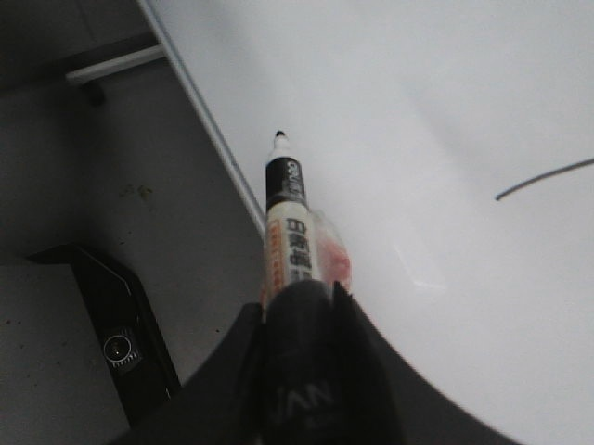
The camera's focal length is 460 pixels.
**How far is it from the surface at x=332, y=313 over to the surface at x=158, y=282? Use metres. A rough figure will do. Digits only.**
1.05

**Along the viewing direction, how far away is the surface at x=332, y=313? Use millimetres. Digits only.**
104

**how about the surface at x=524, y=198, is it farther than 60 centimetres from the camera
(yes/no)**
no

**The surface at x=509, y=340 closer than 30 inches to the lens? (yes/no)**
yes

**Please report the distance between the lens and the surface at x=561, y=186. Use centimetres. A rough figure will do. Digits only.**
28

